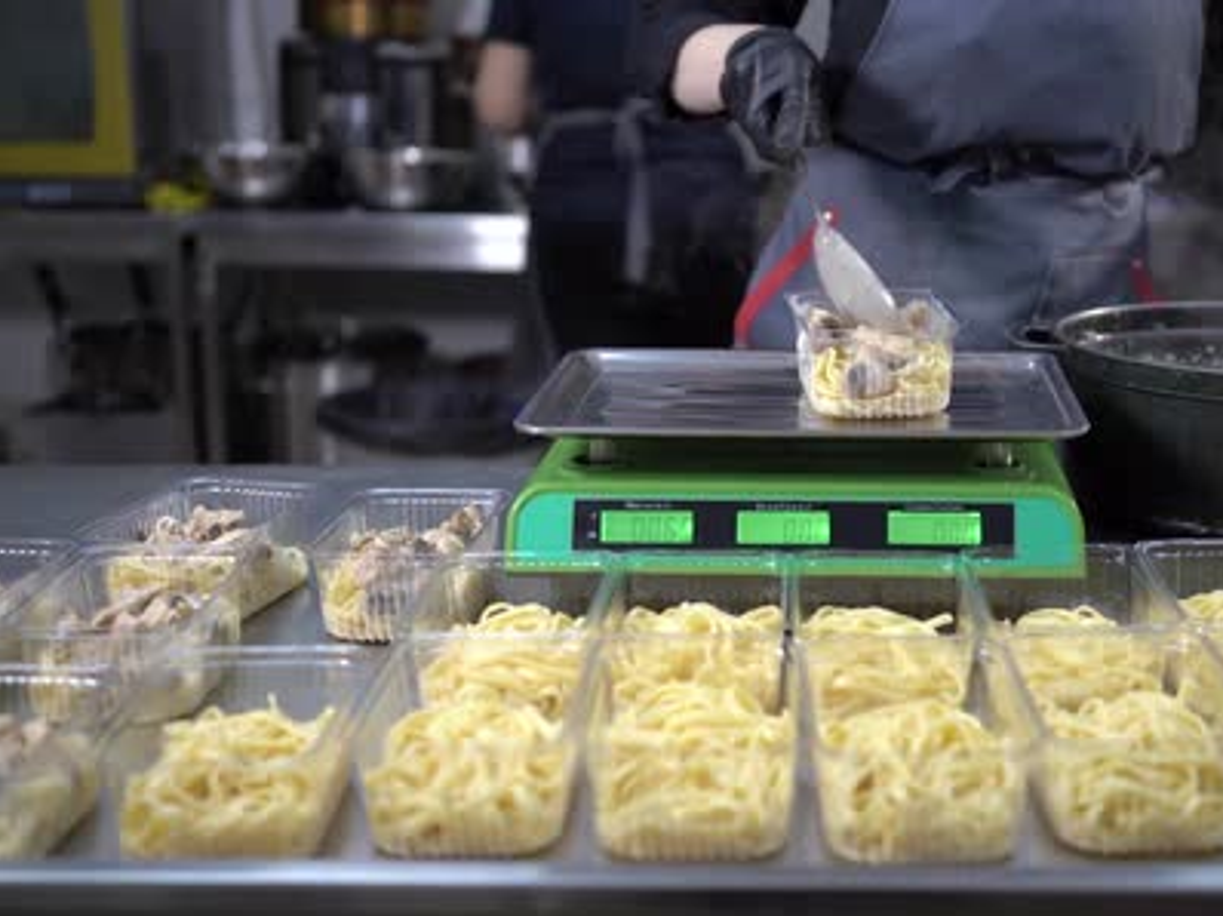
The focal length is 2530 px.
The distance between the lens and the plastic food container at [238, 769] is 1.21 m.
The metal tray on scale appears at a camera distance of 1.55 m.
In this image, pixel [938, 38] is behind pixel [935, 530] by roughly 0.48 m.
